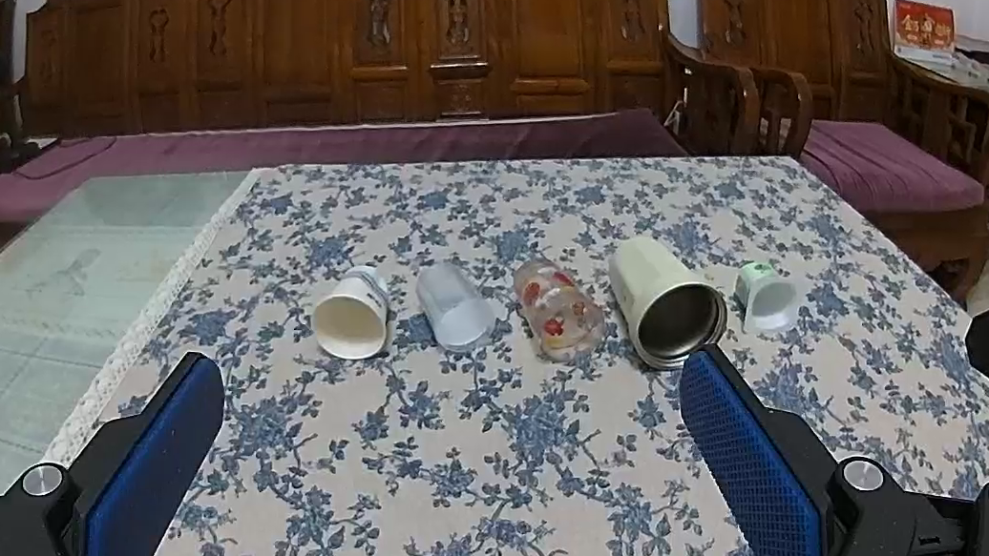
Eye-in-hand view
Measured across, the white paper cup located at <350, 319> comes to 8 centimeters.
At full length, the frosted plastic cup located at <454, 306> measures close to 9 centimeters.
Edge to edge, the frosted plastic cup located at <454, 306> spans 6 centimeters.
Out of the small white-and-green cup located at <767, 296> and the tabletop located at <454, 497>, closest to the camera is the tabletop.
